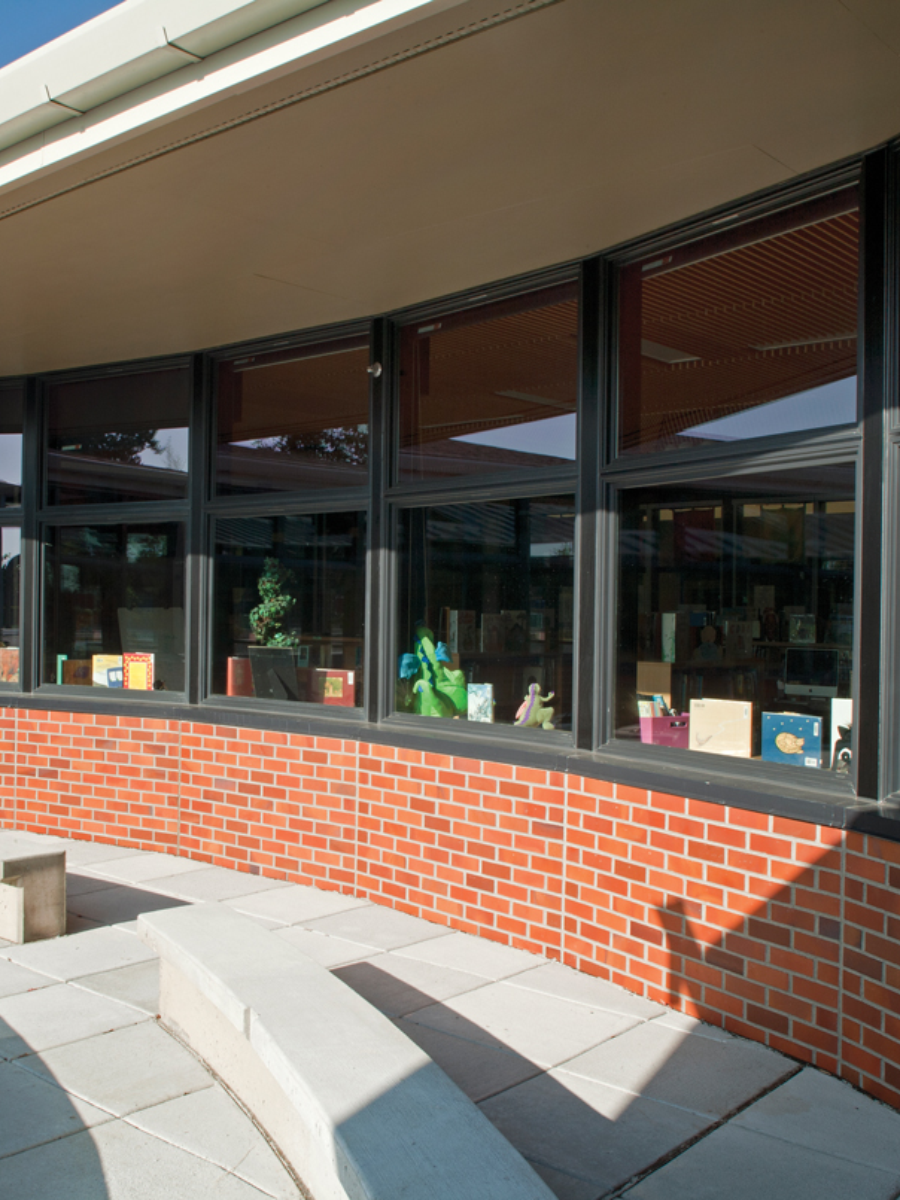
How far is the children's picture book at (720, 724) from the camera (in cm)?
413.7
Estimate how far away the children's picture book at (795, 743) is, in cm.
388.5
